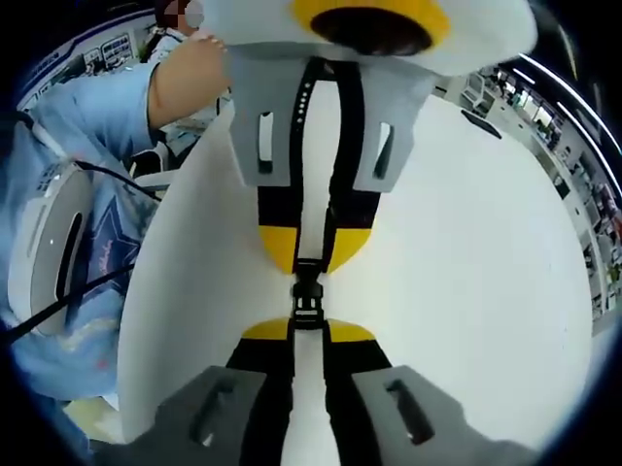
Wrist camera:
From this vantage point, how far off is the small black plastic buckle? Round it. around 5 inches
